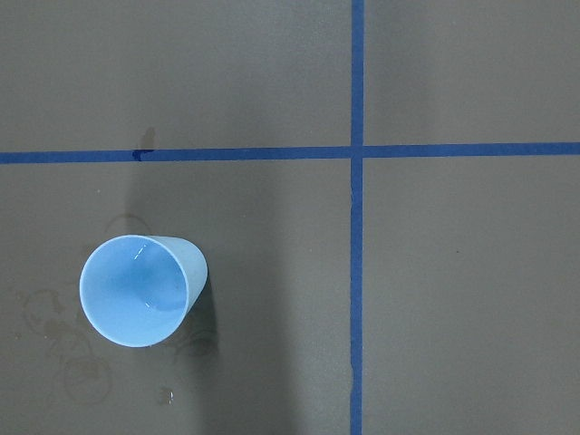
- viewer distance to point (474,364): 35 cm
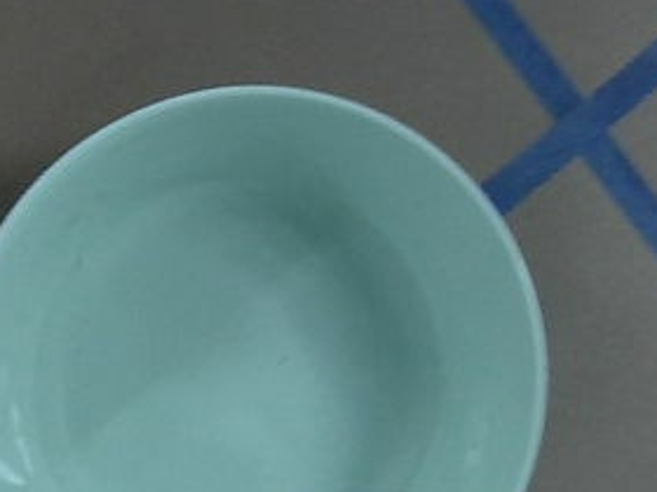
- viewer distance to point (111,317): 25 cm
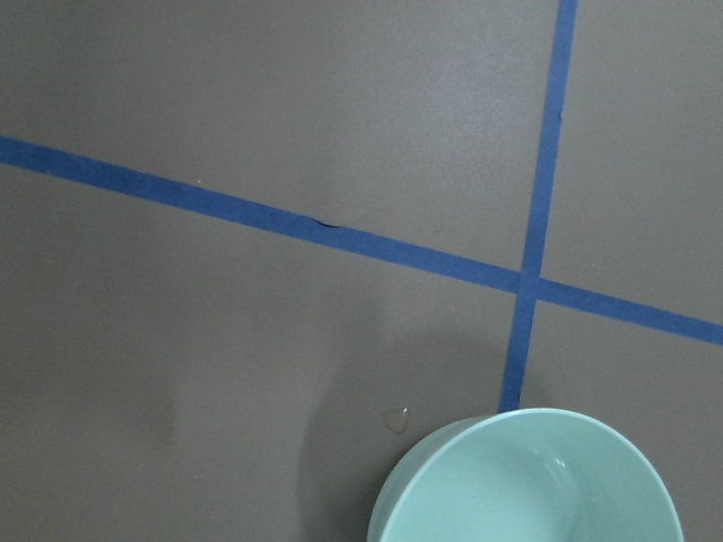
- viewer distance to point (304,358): 21 cm
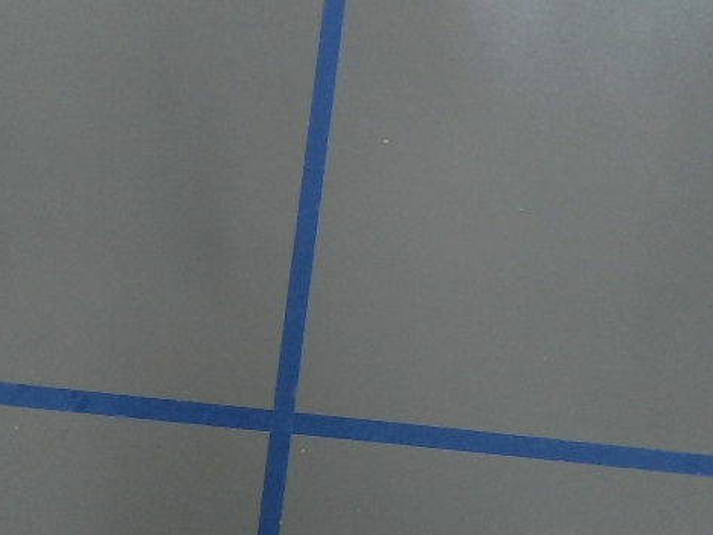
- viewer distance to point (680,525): 33 cm
